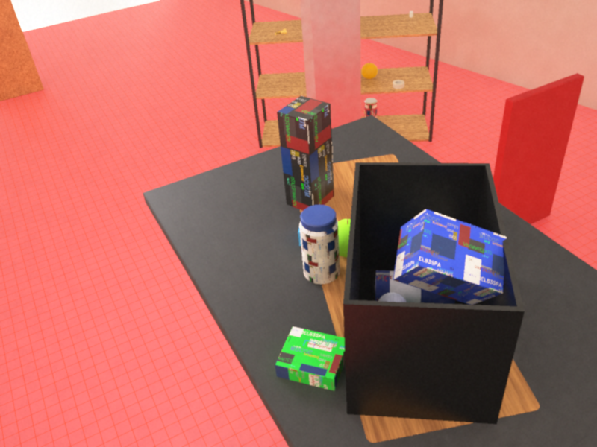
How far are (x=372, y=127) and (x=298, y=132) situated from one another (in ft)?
1.339

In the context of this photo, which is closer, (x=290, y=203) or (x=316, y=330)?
(x=316, y=330)

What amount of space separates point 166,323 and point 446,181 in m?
1.441

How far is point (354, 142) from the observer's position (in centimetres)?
137.4

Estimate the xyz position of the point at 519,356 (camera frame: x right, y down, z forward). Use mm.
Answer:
(327, 197, 866)

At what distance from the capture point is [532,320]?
917 mm

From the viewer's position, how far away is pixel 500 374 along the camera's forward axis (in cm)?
71.7

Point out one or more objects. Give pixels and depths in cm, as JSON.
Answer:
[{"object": "box", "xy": [450, 258], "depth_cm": 70.6}, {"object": "jar", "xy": [320, 243], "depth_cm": 94.9}]

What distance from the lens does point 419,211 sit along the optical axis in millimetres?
940

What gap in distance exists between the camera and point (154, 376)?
190.9cm

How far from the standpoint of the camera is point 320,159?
1118mm

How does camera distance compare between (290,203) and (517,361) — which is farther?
(290,203)

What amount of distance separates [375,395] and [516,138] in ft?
4.911

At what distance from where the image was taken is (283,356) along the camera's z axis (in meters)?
0.861

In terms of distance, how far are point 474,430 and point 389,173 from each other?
1.265 ft

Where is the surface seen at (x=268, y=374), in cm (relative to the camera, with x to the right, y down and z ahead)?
(-4.5, 22.5, 87.3)

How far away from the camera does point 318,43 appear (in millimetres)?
2363

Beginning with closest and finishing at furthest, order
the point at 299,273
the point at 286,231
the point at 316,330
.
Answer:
the point at 316,330 → the point at 299,273 → the point at 286,231
